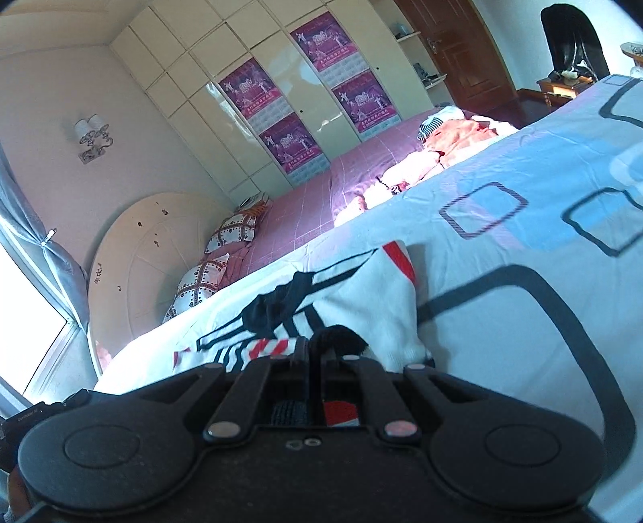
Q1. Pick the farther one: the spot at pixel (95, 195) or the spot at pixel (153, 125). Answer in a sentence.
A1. In this photo, of the spot at pixel (95, 195) and the spot at pixel (153, 125), the more distant one is the spot at pixel (153, 125).

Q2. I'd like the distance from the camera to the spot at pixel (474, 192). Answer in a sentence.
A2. The spot at pixel (474, 192) appears at a camera distance of 1.4 feet.

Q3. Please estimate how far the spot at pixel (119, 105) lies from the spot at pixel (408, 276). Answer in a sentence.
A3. Measured in 3D, the distance from the spot at pixel (119, 105) to the spot at pixel (408, 276) is 8.7 feet.

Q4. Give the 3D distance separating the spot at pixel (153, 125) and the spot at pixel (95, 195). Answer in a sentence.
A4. The vector from the spot at pixel (153, 125) to the spot at pixel (95, 195) has a length of 3.5 feet.

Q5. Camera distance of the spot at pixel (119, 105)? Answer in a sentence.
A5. The spot at pixel (119, 105) lies at roughly 6.0 feet from the camera.

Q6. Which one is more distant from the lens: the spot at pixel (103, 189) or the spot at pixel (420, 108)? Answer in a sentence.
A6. Comparing how far the spot at pixel (103, 189) and the spot at pixel (420, 108) are from the camera, the farther is the spot at pixel (420, 108).

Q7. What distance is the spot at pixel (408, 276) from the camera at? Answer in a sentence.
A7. The spot at pixel (408, 276) appears at a camera distance of 1.2 feet.

